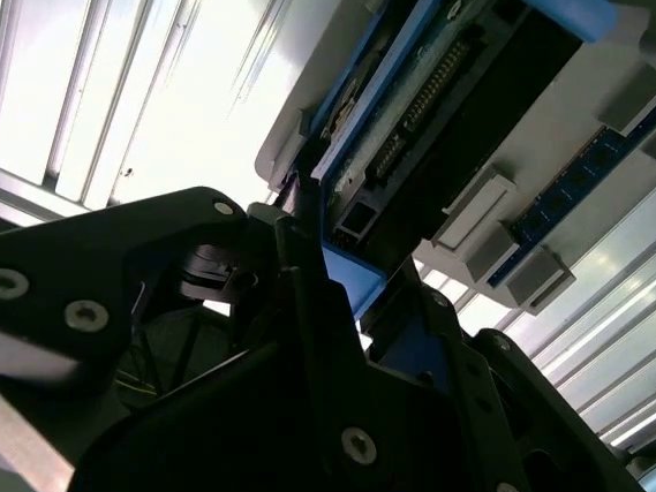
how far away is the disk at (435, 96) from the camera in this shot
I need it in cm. It's roughly 10.5 centimeters from the lens.
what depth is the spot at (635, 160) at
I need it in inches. Roughly 10.5 inches.
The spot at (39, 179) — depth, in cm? The spot at (39, 179) sits about 27.7 centimeters away.
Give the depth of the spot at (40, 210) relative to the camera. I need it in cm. It's 28.9 centimeters away.
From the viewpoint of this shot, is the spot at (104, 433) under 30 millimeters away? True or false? false
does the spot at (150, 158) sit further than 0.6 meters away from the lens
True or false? false
